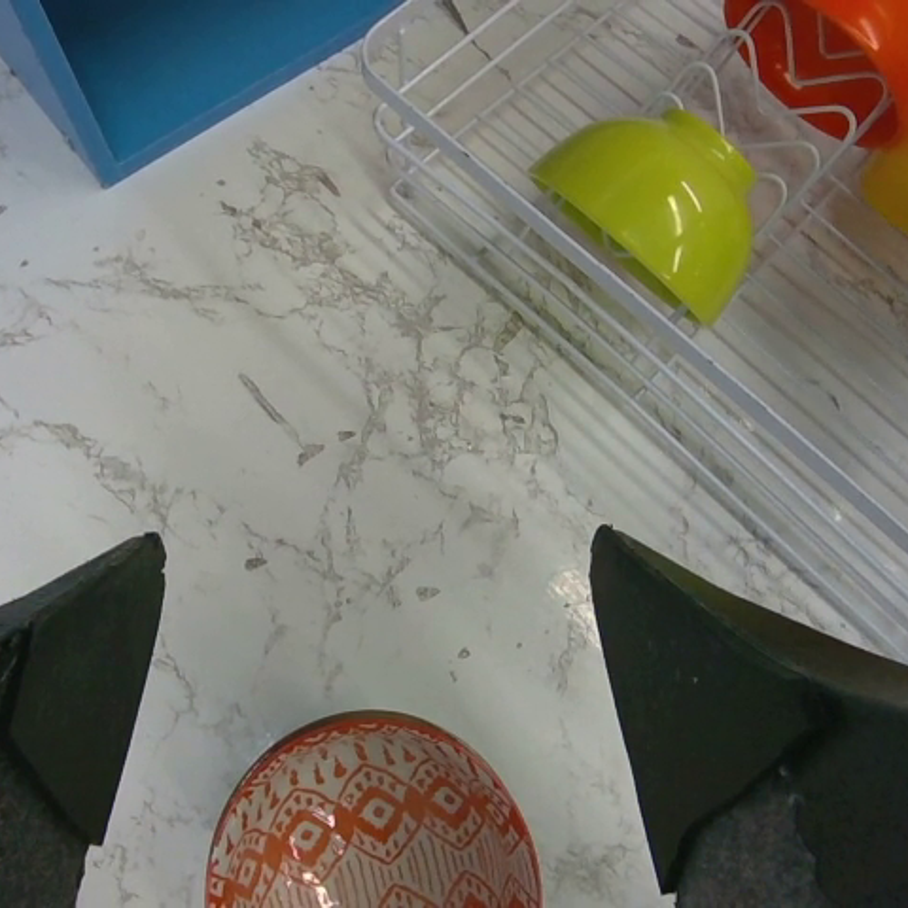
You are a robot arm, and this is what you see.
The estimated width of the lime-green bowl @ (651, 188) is 9 centimetres.
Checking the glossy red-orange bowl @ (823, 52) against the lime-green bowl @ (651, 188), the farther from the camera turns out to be the glossy red-orange bowl.
